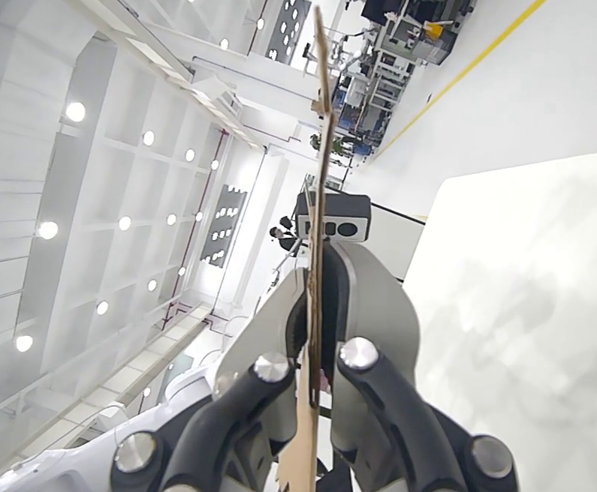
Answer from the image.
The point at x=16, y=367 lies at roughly 460 cm from the camera.
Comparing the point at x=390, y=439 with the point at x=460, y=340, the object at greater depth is the point at x=460, y=340.
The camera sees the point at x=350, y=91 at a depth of 563 cm.
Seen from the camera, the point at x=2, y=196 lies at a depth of 359 cm.
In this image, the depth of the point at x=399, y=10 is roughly 368 cm.
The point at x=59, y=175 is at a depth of 420 cm.
